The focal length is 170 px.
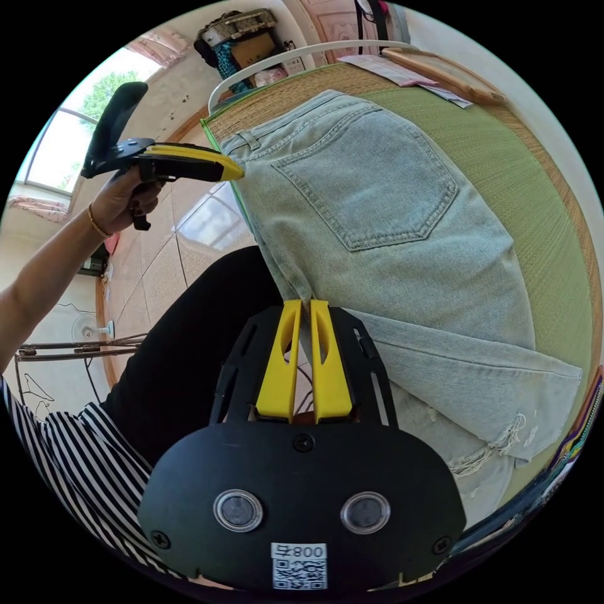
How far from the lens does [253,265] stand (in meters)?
0.209

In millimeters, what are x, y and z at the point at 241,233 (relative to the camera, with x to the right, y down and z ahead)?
(-335, -406, 887)

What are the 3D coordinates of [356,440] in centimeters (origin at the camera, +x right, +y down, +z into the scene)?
(1.7, 4.2, 4.4)

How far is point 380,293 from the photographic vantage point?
0.161m

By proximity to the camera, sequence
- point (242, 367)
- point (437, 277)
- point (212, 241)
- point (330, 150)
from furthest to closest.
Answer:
point (212, 241), point (330, 150), point (437, 277), point (242, 367)

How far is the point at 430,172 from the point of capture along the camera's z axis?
0.135 metres

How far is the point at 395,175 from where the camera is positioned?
0.154m

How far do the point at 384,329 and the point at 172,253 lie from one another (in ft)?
4.784

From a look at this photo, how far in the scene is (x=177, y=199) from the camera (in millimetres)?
1148

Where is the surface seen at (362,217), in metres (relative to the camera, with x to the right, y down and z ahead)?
(0.063, -0.095, 0.167)

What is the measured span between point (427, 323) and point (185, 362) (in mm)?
262

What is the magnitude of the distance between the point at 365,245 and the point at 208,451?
0.192 m

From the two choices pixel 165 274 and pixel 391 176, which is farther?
pixel 165 274

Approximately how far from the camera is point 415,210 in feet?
0.486

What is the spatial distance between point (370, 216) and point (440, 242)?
79 mm

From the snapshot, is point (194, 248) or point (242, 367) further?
point (194, 248)

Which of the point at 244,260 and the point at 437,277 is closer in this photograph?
the point at 437,277

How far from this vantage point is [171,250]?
1.085 m

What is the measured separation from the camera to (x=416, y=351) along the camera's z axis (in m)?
0.148

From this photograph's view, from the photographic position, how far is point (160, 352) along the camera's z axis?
0.164 meters

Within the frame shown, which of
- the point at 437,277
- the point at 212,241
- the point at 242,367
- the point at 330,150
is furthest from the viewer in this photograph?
the point at 212,241

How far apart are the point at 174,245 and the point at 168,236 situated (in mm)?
171

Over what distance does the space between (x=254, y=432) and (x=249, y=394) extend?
0.019 meters
